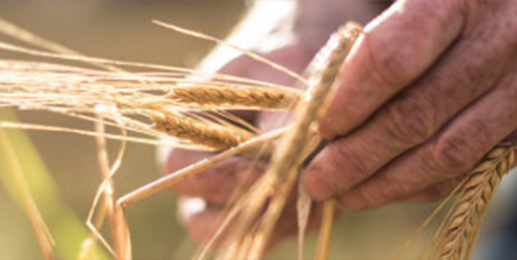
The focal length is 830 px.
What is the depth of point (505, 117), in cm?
43.7
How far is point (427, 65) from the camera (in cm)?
42.7
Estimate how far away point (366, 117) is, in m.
0.46
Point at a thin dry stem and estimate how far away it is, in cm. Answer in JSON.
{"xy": [196, 168], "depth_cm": 37.9}
